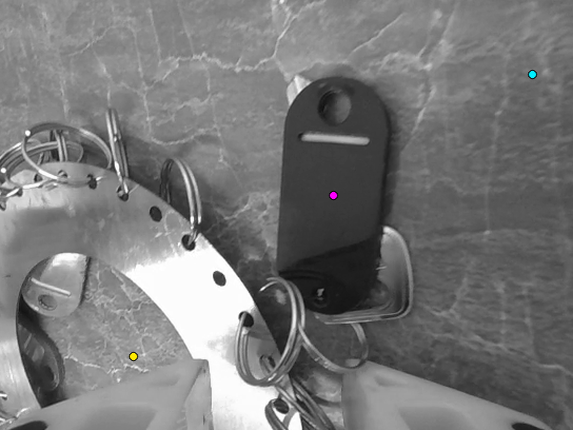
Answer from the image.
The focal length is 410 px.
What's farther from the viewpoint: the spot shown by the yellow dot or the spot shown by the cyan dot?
spot shown by the yellow dot
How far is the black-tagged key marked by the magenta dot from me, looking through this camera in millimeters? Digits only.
84
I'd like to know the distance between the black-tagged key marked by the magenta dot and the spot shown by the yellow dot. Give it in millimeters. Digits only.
90
